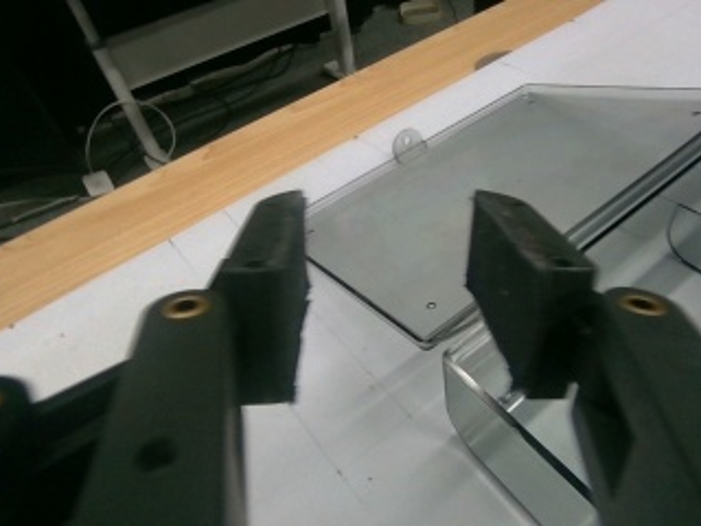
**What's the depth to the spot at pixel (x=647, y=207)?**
The spot at pixel (x=647, y=207) sits about 15.7 cm away.

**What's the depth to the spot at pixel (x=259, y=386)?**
The spot at pixel (x=259, y=386) sits about 8.6 cm away.

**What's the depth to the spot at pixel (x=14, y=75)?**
The spot at pixel (x=14, y=75) sits about 119.9 cm away.

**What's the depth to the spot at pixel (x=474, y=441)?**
The spot at pixel (x=474, y=441) sits about 14.3 cm away.

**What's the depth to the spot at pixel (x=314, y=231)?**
The spot at pixel (x=314, y=231) sits about 23.5 cm away.

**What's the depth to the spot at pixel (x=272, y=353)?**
The spot at pixel (x=272, y=353) sits about 8.4 cm away.

